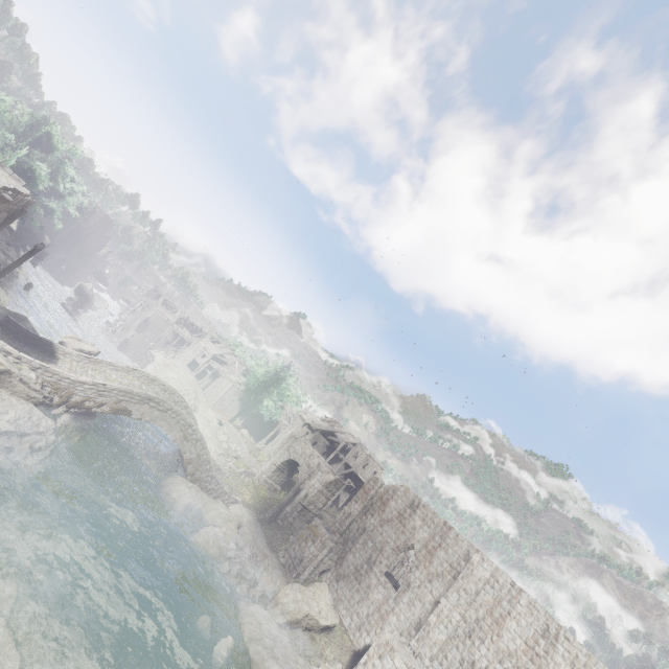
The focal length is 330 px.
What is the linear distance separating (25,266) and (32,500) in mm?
37595

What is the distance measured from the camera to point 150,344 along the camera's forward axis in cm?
7006

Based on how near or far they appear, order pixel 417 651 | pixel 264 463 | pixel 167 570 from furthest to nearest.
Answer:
pixel 264 463, pixel 417 651, pixel 167 570

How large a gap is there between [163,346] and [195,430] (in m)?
62.5

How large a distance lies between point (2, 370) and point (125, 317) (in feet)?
217

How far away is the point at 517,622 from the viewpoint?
60.2 ft

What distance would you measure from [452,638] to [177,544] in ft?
55.3

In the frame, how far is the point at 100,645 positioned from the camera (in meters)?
11.9

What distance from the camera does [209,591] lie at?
719 inches

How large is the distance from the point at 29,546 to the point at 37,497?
2.52 meters

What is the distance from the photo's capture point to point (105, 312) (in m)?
60.7

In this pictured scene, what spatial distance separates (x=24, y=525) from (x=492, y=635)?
23.5m

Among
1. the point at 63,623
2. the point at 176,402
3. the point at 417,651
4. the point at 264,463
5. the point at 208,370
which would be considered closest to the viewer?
the point at 63,623

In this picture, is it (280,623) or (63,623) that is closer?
(63,623)

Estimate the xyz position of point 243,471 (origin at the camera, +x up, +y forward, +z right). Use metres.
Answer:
(-13.66, 33.25, -9.09)

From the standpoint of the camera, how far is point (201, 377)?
69.9m

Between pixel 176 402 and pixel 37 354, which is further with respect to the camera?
pixel 176 402

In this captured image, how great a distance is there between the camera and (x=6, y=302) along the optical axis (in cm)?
2586

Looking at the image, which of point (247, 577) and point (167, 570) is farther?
point (247, 577)

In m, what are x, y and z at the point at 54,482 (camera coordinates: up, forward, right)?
(-7.13, 16.12, -13.48)

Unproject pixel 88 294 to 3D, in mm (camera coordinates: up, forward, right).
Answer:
(6136, 51000, -37533)

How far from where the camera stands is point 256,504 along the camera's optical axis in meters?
29.8

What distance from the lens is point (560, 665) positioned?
16547 millimetres
